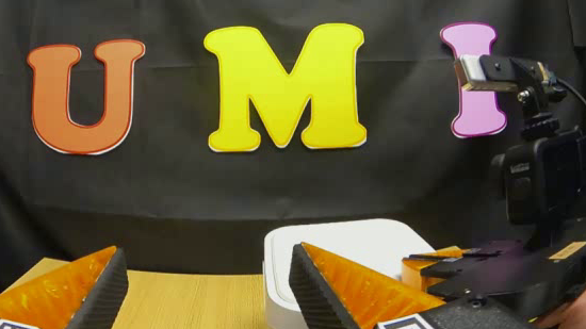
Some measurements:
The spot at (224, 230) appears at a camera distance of 68.3 cm.
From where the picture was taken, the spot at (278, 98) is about 67.1 cm away.
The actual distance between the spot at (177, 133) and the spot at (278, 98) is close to 22.0 cm.
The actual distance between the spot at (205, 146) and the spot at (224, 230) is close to 20.2 cm.
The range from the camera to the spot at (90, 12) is 59.3 cm.
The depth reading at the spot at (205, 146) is 66.0 cm.
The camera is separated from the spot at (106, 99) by 62.5 cm.
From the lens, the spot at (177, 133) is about 64.9 cm away.
